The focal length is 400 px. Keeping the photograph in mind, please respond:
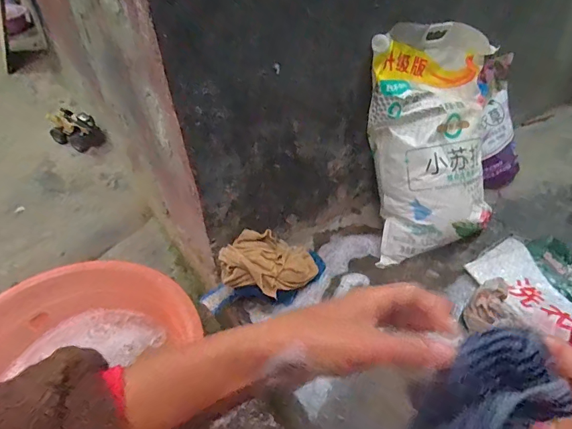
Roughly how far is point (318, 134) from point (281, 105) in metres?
0.125

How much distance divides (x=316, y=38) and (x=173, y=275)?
672 millimetres

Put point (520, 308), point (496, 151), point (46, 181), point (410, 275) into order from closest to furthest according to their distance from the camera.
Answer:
point (520, 308) → point (410, 275) → point (496, 151) → point (46, 181)

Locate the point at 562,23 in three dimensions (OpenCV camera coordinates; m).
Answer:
(0.820, -0.569, 1.154)

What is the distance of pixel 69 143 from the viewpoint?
4.780 ft

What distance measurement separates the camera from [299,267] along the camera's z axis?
2.564 feet

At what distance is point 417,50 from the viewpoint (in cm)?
80.2

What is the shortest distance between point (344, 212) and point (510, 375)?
29.77 inches

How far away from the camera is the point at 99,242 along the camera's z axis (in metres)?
1.118

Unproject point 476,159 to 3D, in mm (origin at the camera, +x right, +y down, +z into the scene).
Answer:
(404, -116, 834)

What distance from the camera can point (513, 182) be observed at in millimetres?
1053

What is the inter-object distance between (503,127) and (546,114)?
0.416 metres

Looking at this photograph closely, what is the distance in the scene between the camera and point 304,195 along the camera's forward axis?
0.868 metres

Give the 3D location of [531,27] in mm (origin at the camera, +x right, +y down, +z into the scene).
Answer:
(704, -538, 1119)

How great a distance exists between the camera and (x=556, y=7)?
111.3 centimetres

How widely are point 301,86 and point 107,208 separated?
2.537ft

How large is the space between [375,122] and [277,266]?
35.3 cm

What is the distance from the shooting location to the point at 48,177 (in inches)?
53.14

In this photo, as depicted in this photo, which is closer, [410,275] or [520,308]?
[520,308]

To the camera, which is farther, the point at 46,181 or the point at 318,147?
the point at 46,181

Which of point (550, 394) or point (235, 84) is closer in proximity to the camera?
point (550, 394)

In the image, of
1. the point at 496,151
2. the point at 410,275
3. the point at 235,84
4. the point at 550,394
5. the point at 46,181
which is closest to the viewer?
the point at 550,394

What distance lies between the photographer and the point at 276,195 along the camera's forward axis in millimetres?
815
